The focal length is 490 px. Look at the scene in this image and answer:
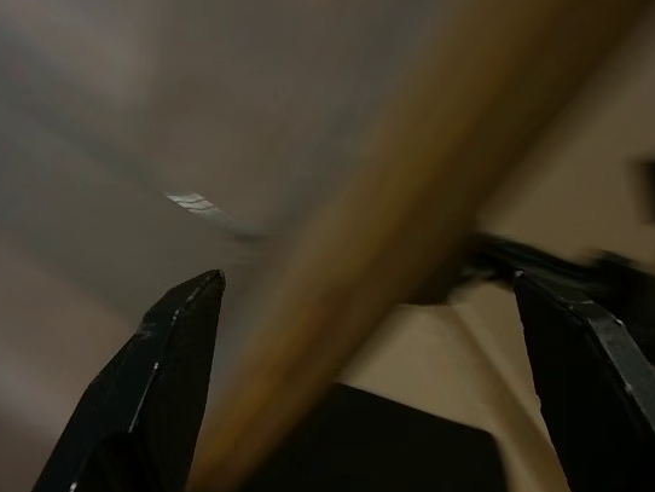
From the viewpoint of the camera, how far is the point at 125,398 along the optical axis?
69 millimetres

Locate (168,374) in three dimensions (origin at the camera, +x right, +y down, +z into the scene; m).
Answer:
(-0.024, 0.020, 0.077)

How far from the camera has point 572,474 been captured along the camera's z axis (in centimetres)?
7.5

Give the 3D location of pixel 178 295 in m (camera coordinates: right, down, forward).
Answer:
(-0.028, 0.009, 0.093)

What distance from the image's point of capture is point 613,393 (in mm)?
72

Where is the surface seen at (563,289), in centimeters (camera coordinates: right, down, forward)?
(4.4, 0.8, 9.1)

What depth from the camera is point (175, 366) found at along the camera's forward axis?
0.263 ft

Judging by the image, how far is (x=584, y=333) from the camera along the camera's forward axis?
8.0cm

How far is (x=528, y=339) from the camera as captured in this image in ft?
0.304

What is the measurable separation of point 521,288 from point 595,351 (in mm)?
23

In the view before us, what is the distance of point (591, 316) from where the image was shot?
8.0cm

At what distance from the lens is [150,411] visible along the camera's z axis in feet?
0.232

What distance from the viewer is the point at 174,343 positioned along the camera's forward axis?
0.081 m
